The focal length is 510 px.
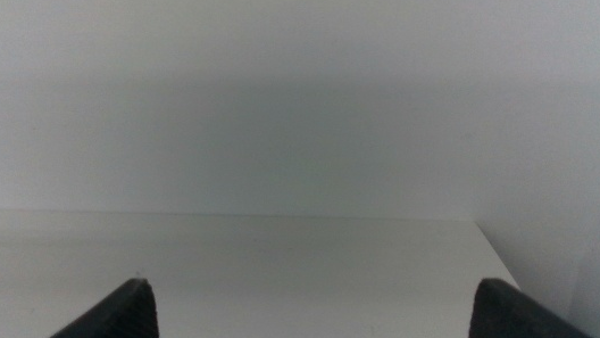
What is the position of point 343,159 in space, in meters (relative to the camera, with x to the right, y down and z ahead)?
(0.056, -0.012, 0.655)

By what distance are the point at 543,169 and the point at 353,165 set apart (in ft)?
0.78

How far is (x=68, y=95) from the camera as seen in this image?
62.9 cm

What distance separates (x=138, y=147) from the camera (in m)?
0.65

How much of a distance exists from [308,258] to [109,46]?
1.117ft

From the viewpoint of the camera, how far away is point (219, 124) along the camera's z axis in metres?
0.64

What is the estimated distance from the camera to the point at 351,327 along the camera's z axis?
46.2 cm

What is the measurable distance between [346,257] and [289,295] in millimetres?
100

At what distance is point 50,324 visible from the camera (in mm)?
445

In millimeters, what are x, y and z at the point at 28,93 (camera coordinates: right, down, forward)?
(-333, -92, 629)

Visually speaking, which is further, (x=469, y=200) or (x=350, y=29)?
(x=469, y=200)

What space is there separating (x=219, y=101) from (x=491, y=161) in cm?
34.6

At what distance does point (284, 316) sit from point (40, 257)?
0.933 ft

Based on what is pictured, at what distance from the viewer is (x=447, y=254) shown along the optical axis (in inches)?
23.47

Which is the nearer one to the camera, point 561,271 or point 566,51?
point 566,51

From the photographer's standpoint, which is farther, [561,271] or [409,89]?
[561,271]

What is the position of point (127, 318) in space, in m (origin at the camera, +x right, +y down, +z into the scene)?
(-0.033, 0.029, 0.098)

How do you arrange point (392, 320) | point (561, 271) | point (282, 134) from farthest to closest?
point (561, 271) > point (282, 134) > point (392, 320)

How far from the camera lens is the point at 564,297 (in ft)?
2.36

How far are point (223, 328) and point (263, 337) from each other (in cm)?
3.7

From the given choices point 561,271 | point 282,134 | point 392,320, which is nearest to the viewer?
point 392,320

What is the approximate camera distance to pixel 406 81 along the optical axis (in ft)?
2.03

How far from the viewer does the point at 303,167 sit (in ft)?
2.17
